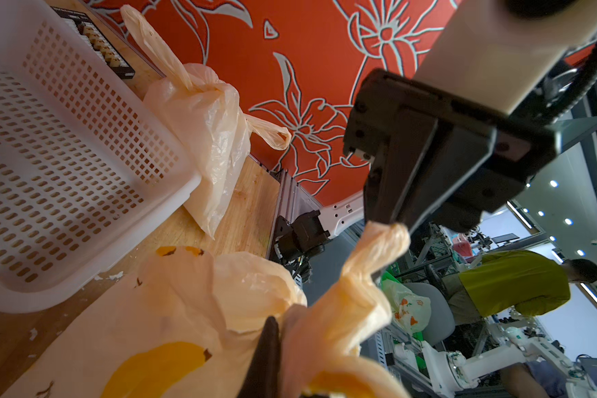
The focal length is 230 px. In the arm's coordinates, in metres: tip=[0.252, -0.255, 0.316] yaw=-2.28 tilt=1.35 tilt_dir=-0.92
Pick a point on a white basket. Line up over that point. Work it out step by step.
White basket: at (73, 172)
Where the gripper would land: (283, 327)
Error right in the image ≈ -0.155 m
Error up in the image ≈ 0.233 m
Image right, in the arm's axes = (cos(yaw), sin(yaw)) = (cos(-2.28), sin(-2.28)) = (-0.651, -0.759)
Image up, in the arm's axes = (-sin(yaw), cos(yaw)) = (0.759, -0.651)
Move = error right * image right + error up * image up = -0.155 * (-0.651, -0.759) + 0.233 * (0.759, -0.651) = (0.278, -0.034) m
New position = tip + move = (0.252, -0.255) + (0.278, -0.034) = (0.530, -0.289) m
Distance to move = sqrt(0.278^2 + (-0.034)^2) = 0.280 m
Lined up before moving (within 0.02 m)? 0.280 >= 0.02, so no
